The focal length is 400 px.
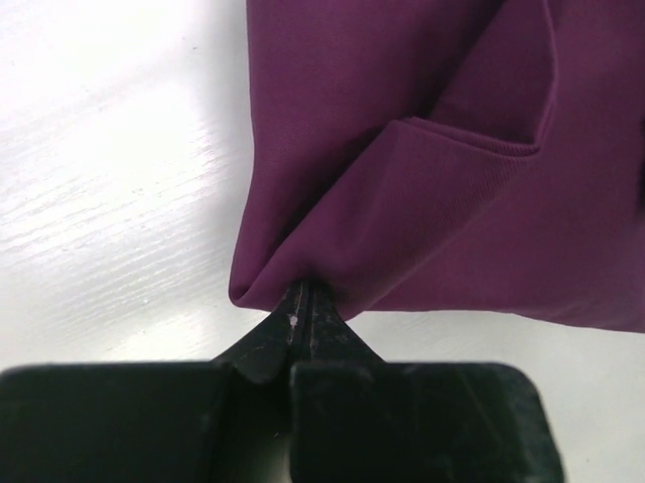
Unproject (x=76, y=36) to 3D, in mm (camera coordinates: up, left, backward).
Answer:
(84, 100, -156)

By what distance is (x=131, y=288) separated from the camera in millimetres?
187

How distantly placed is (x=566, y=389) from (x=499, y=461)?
0.289m

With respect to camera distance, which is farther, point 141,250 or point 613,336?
point 613,336

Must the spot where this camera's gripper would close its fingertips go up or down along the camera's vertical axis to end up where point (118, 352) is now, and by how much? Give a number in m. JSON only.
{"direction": "down", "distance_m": 0.036}

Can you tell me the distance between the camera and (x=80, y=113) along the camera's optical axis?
163mm

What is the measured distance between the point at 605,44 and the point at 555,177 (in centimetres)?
5.4

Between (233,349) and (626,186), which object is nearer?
(233,349)

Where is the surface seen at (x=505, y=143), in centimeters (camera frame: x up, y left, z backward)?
(3.1, -5.4, -11.7)

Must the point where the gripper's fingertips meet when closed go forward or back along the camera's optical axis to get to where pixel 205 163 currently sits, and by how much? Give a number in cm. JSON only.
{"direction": "forward", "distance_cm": 3.0}

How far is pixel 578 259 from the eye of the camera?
0.185m

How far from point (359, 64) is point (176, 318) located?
144 mm

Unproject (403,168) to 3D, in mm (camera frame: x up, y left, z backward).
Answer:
(25, -25, -124)

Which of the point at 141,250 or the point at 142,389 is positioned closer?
the point at 142,389

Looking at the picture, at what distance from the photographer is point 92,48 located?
15.8 cm

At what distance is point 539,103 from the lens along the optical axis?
0.415 ft

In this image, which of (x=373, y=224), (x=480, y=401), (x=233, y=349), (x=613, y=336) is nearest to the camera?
(x=480, y=401)

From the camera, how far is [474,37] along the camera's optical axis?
0.482ft

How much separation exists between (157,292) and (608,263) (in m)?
0.219

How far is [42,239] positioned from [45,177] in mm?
28

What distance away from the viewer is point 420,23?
0.471 ft

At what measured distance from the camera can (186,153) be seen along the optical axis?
177 millimetres

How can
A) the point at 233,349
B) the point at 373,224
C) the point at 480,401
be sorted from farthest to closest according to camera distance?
the point at 373,224, the point at 233,349, the point at 480,401

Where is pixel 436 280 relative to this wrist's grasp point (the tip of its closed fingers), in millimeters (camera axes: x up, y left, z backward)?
(2, -55, -23)

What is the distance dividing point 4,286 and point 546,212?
244mm

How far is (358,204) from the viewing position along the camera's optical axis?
0.137 meters

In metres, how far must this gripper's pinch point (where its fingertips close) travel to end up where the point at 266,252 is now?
0.022
